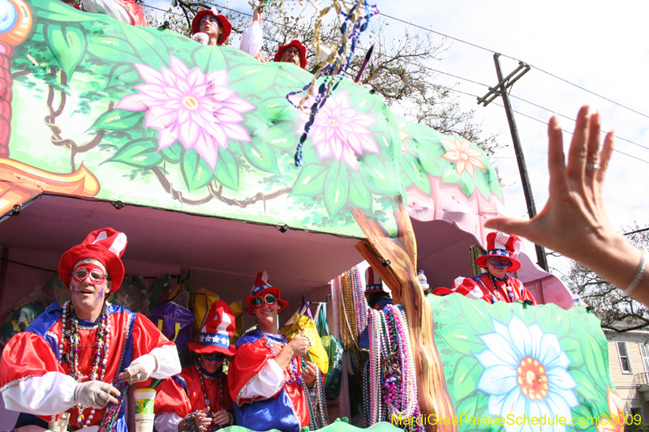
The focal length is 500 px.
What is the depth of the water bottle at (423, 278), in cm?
436.3
